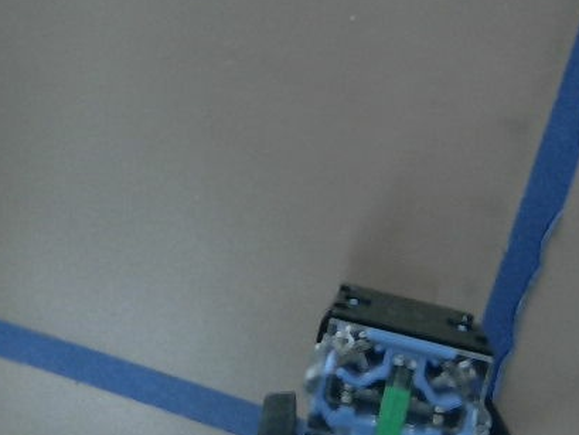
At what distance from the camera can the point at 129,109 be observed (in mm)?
168

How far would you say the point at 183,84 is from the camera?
6.48 inches

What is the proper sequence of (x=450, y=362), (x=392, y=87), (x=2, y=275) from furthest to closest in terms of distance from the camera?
(x=2, y=275) > (x=392, y=87) > (x=450, y=362)

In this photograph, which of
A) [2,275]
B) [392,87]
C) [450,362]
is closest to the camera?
[450,362]

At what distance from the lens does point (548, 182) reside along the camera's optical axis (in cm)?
15.1

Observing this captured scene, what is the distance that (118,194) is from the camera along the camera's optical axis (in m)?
0.172

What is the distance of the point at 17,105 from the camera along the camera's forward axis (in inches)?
6.84

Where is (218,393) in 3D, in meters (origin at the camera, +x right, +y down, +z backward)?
(-0.018, 0.046, -0.174)

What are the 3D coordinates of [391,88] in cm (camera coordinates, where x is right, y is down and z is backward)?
(2.4, -3.1, -15.5)

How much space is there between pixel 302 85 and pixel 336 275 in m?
0.047

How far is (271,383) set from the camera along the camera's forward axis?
171mm

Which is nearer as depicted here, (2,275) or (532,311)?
(532,311)

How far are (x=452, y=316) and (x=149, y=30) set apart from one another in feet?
0.330

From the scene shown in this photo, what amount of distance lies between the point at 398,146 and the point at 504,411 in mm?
70

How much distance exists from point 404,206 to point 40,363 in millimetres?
106

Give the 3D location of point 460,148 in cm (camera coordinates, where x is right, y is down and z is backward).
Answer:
(4.1, -1.7, -15.4)

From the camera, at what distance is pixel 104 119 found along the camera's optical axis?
0.170 meters

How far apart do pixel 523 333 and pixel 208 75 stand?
0.099 metres

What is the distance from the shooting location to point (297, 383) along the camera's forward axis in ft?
0.556

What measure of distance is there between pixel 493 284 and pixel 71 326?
0.110m

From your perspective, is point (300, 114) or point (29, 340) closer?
point (300, 114)

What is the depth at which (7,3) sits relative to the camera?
170mm

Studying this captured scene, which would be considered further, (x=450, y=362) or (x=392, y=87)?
(x=392, y=87)
